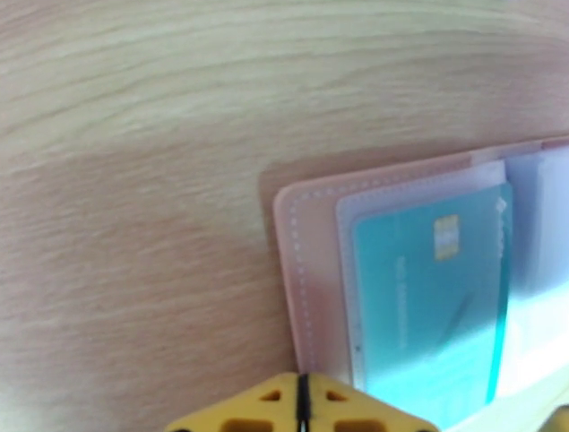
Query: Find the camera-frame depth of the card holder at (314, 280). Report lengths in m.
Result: 0.090
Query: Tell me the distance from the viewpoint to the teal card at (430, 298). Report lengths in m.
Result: 0.096
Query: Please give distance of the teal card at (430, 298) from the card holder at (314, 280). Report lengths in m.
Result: 0.034
